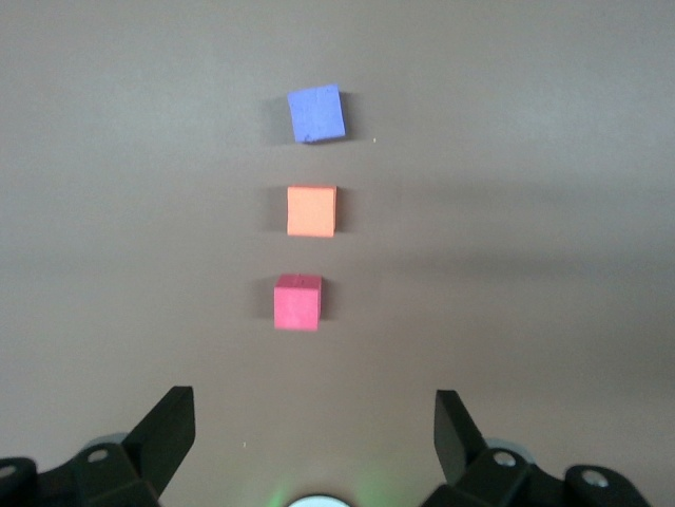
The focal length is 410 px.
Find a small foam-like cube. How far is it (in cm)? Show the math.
Position in the image: (296, 290)
Endpoints: (297, 275), (297, 330)
Span in pixels = 330 - 275 = 55 px
True span ≈ 7.8 cm
Depth = focal length × true span / span in pixels = 410 × 7.8 / 55 = 58.1 cm
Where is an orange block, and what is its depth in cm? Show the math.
Position in the image: (310, 203)
Endpoints: (310, 235), (312, 186)
Span in pixels = √((312 - 310)² + (235 - 186)²) = 49 px
True span ≈ 6.2 cm
Depth = focal length × true span / span in pixels = 410 × 6.2 / 49 = 51.9 cm
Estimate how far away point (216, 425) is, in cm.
67.2
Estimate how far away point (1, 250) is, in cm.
60.0
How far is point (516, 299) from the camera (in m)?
0.607
